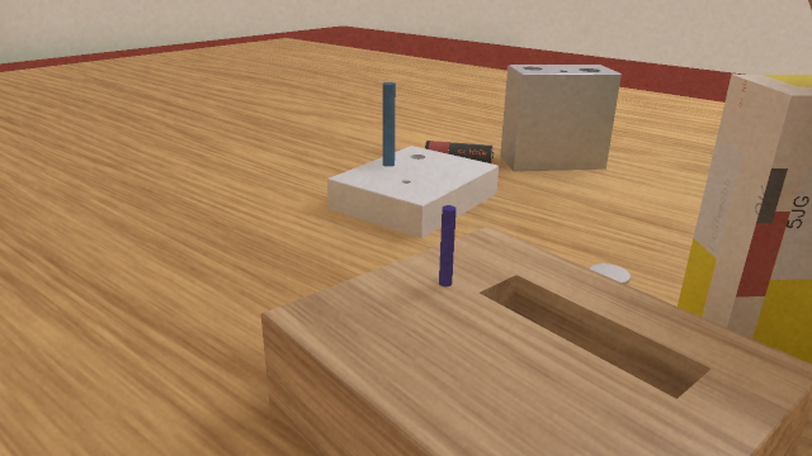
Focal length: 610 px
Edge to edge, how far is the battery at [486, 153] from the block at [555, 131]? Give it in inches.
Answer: 0.4
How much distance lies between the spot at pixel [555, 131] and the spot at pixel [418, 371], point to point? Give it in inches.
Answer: 11.9
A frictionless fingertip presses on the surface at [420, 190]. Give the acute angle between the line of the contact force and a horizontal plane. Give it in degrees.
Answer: 90
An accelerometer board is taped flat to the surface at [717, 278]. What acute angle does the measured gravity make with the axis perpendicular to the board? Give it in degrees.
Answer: 90
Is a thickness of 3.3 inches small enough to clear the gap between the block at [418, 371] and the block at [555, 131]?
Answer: Yes.
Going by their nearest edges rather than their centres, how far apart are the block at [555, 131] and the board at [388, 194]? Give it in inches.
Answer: 1.8
